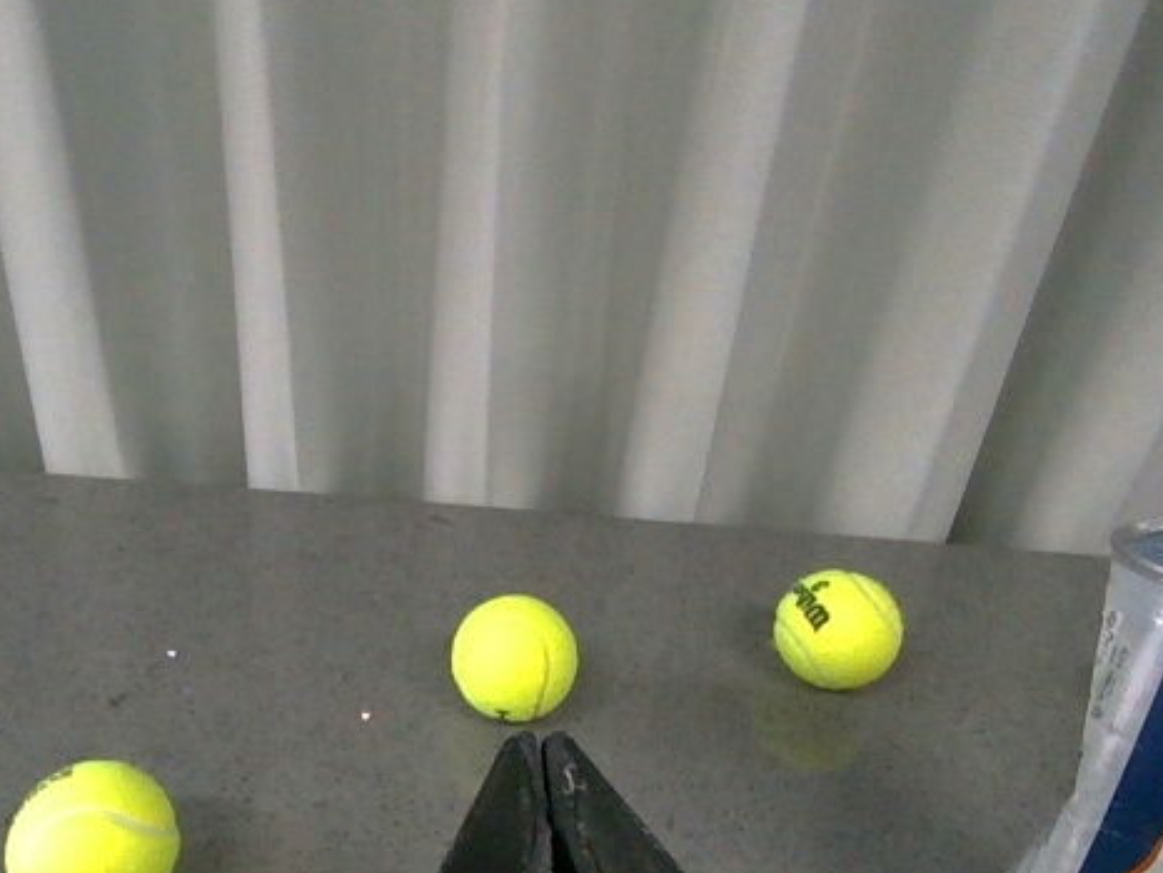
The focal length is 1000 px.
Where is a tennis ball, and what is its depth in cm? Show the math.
Position in the image: (93, 839)
Endpoints: (6, 846), (178, 846)
Span in pixels = 178 - 6 = 172 px
Real span ≈ 6.6 cm
Distance = focal length · real span / span in pixels = 1000 · 6.6 / 172 = 38.4 cm
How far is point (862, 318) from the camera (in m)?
0.680
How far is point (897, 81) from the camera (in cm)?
59.9
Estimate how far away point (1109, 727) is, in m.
0.326
